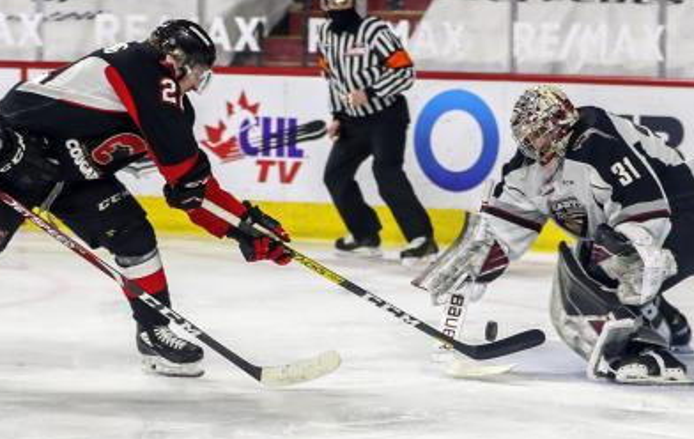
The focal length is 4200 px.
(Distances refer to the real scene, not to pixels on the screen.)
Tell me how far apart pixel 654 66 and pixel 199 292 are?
3.55 m

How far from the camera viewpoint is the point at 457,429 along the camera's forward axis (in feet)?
30.0

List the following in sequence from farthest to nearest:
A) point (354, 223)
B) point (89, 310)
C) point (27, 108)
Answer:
point (354, 223)
point (89, 310)
point (27, 108)

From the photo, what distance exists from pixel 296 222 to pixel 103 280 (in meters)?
3.00

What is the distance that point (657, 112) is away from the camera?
15.8 m

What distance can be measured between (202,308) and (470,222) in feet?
5.65

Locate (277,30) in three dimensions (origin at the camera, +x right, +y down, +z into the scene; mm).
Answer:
(-290, -783, 17427)

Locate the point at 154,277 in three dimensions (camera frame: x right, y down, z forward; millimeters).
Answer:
(-467, 140, 10202)

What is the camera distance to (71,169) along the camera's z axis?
9939 millimetres

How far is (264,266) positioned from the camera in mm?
14689

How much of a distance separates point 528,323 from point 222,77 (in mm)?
4586

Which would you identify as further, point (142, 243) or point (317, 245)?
point (317, 245)

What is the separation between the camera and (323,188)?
1662 cm

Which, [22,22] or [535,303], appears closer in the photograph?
[535,303]

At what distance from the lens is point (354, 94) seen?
15.3 meters

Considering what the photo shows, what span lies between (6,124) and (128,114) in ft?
0.99

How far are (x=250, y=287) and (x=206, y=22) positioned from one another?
4.38m

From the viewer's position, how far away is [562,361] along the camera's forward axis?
429 inches

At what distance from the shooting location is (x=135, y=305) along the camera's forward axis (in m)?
10.4

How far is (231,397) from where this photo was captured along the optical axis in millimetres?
9785

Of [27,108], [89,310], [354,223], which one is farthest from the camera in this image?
[354,223]

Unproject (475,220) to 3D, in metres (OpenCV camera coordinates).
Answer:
(0.33, 0.00, 10.67)
